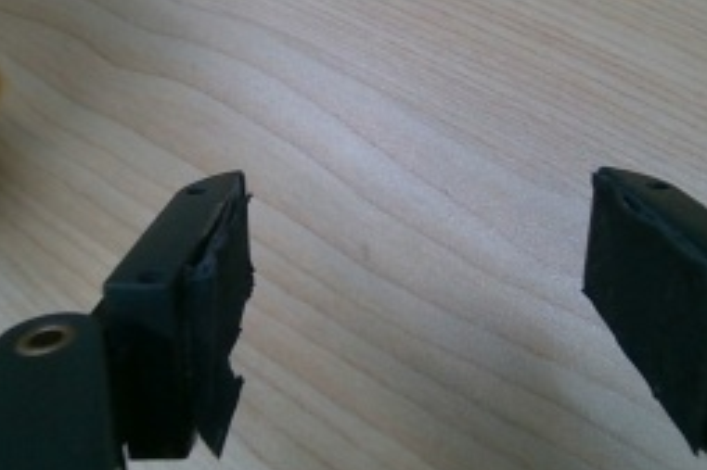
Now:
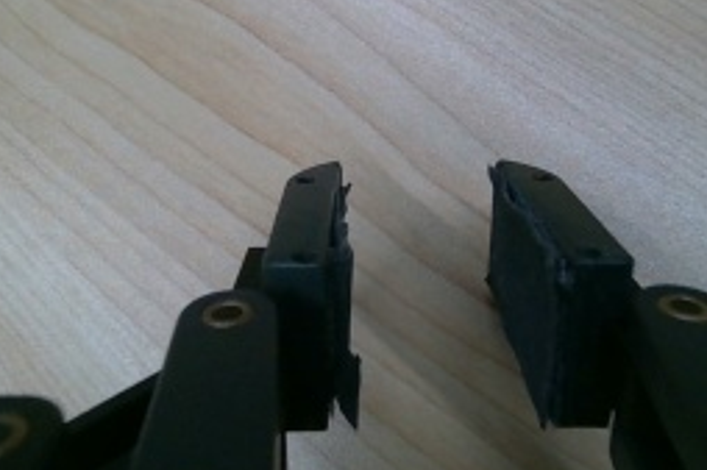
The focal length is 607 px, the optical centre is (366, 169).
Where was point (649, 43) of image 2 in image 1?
[542, 93]
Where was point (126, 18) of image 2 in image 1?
[122, 99]
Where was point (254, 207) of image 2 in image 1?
hidden
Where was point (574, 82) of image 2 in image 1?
[487, 125]
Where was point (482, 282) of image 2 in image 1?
moved
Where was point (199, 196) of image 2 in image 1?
hidden
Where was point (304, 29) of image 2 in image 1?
[269, 99]
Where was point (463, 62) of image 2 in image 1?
[398, 116]
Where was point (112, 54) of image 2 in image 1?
[109, 127]
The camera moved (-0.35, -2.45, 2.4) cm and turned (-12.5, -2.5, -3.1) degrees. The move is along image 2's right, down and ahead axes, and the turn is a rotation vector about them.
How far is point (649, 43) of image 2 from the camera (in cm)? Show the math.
In image 1: (542, 93)
Lens distortion: small
Without the rotation = (542, 93) rotated by (12.5, 2.5, 3.1) degrees = (589, -38)
Disparity in y = -38 - 43 = -81 px
Pixels from centre = -38 - 169 = -207 px
Depth = (focal length * move down - pixels from centre * move ahead) / disparity = (607 * (-2.45) - (-207) * 2.4) / (-81) = (-1487.15 - (-496.8)) / (-81) = -990.35 / (-81) = 12.2 cm
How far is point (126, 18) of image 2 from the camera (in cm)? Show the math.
In image 1: (122, 99)
Lens distortion: small
Without the rotation = (122, 99) rotated by (12.5, 2.5, 3.1) degrees = (148, -52)
Disparity in y = -52 - 18 = -70 px
Pixels from centre = -52 - 169 = -221 px
Depth = (focal length * move down - pixels from centre * move ahead) / disparity = (607 * (-2.45) - (-221) * 2.4) / (-70) = (-1487.15 - (-530.4)) / (-70) = -956.75 / (-70) = 13.7 cm
